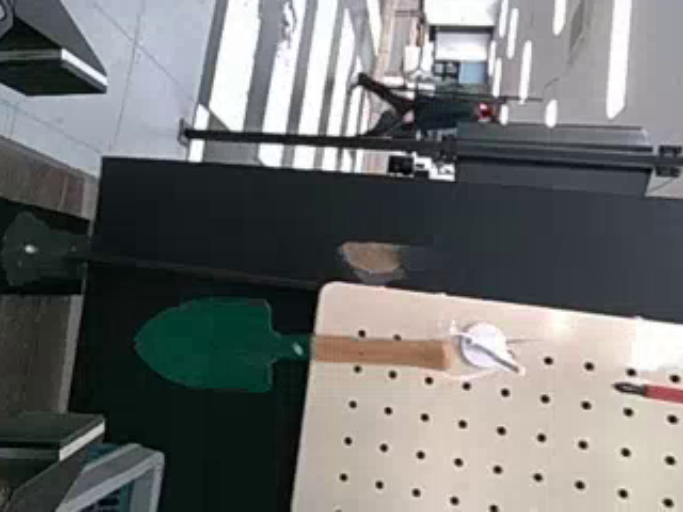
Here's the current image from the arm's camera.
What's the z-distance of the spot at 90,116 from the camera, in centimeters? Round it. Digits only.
140
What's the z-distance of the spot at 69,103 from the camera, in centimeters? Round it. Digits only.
131
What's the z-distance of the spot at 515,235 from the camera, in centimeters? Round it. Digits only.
41
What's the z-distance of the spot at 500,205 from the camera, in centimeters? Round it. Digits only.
42
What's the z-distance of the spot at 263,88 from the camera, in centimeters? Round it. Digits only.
240
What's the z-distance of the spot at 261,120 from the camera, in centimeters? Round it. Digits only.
239
